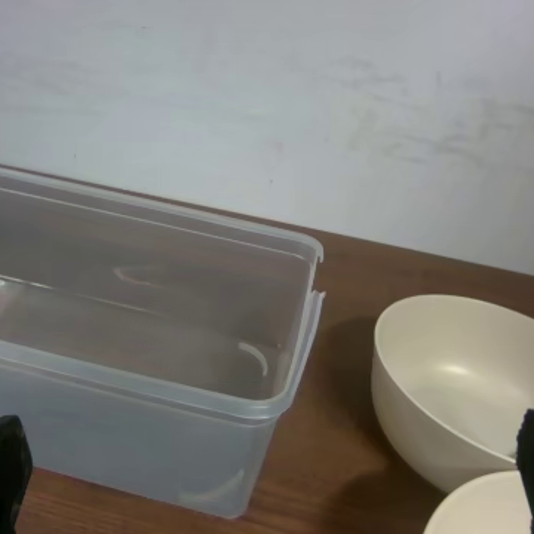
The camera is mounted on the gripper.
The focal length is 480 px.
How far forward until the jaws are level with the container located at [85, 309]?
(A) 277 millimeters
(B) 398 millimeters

A

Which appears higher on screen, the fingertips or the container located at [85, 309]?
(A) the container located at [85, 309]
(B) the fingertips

A

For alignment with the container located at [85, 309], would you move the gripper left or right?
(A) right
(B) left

B

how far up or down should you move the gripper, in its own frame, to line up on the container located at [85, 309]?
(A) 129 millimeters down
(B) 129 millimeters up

A

